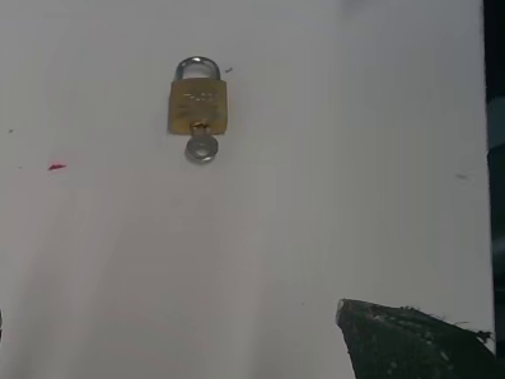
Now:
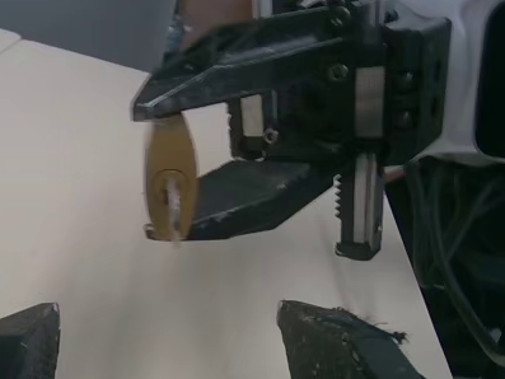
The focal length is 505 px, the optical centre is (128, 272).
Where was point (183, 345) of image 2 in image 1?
[172, 0]
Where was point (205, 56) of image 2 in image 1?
moved
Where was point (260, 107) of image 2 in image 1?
out of view
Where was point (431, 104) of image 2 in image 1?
out of view
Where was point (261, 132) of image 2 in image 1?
out of view
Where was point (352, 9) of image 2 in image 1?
out of view
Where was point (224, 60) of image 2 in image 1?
moved
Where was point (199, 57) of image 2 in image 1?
moved
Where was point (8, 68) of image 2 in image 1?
out of view
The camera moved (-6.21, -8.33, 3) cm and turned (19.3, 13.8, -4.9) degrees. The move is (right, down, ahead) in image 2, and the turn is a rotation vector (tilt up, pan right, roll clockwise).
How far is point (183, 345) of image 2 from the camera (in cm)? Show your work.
In image 1: (172, 0)
Lens distortion: small
With the camera's turn undone = (172, 0) rotated by (-19.3, -13.8, 4.9) degrees = (64, 191)
Shift in y = 191 - 345 = -154 px
Pixels from centre = 191 - 272 = -81 px
Depth = (focal length * move down - pixels from centre * move ahead) / shift = (505 * (-8.33) - (-81) * 3) / (-154) = (-4206.65 - (-243)) / (-154) = -3963.65 / (-154) = 25.7 cm
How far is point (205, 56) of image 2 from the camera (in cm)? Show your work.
In image 1: it moved, so can't triangulate
Estimated depth: about 11.3 cm
